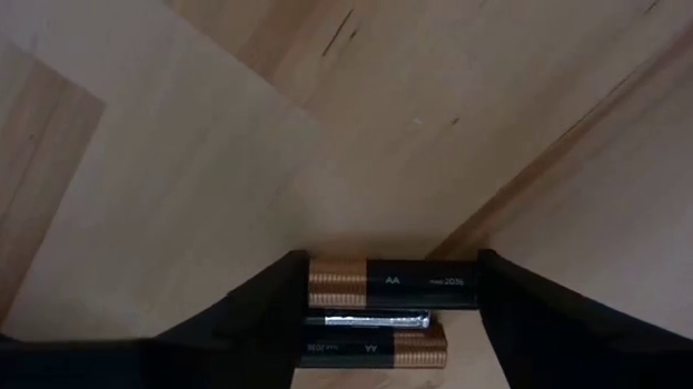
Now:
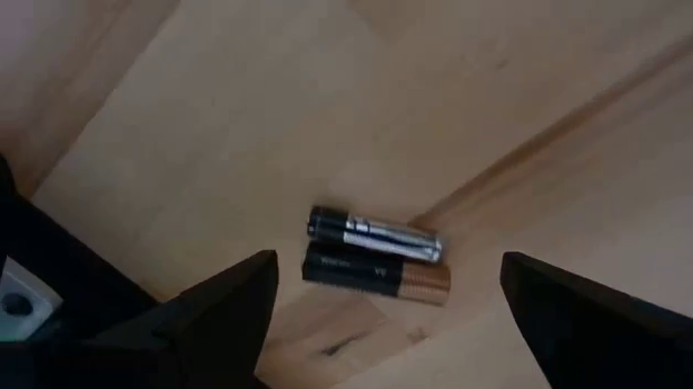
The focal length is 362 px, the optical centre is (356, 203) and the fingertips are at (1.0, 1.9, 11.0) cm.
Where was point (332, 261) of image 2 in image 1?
[318, 348]
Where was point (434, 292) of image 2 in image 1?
[431, 356]
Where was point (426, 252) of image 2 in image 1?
[416, 320]
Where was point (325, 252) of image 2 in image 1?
[309, 339]
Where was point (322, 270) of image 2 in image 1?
[310, 357]
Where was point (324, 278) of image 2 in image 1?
[314, 364]
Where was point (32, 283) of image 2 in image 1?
out of view
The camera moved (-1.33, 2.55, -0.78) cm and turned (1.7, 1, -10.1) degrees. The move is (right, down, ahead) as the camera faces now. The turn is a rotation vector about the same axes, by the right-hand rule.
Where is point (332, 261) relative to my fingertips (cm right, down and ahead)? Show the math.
In image 1: (318, 348)
Lens distortion: small
With the camera's turn undone = (318, 348) rotated by (-1.7, -1, 10.1) degrees = (285, 351)
Disparity in y = 351 − 261 = 90 px
Pixels from centre = 351 − 203 = 148 px
Depth = (focal length × move down − pixels from centre × move ahead) ÷ disparity = (362 × 2.55 − 148 × (-0.78)) ÷ 90 = (923.1 − (-115.44)) ÷ 90 = 1038.54 ÷ 90 = 11.5 cm
Right of the camera = (x − centre x) × depth ÷ focal length = (332 − 356) × 11.5 ÷ 362 = -0.8 cm
Down from the camera = (y − centre y) × depth ÷ focal length = (261 − 203) × 11.5 ÷ 362 = 1.8 cm
Offset = (right, down, depth) − fingertips = (-0.8, 1.8, 11.5) − (1.0, 1.9, 11.0) = (-1.8, -0.1, 0.5) cm
Is that point where the fingertips would close? maybe
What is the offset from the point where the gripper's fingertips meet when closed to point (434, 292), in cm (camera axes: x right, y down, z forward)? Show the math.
In image 1: (431, 356)
Lens distortion: small
With the camera's turn undone = (431, 356) rotated by (-1.7, -1, 10.1) degrees = (396, 379)
Disparity in y = 379 − 292 = 87 px
Pixels from centre = 379 − 203 = 176 px
Depth = (focal length × move down − pixels from centre × move ahead) ÷ disparity = (362 × 2.55 − 176 × (-0.78)) ÷ 87 = (923.1 − (-137.28)) ÷ 87 = 1060.38 ÷ 87 = 12.2 cm
Right of the camera = (x − centre x) × depth ÷ focal length = (434 − 356) × 12.2 ÷ 362 = 2.6 cm
Down from the camera = (y − centre y) × depth ÷ focal length = (292 − 203) × 12.2 ÷ 362 = 3.0 cm
Offset = (right, down, depth) − fingertips = (2.6, 3.0, 12.2) − (1.0, 1.9, 11.0) = (1.6, 1.1, 1.2) cm
Is that point where the fingertips would close? maybe
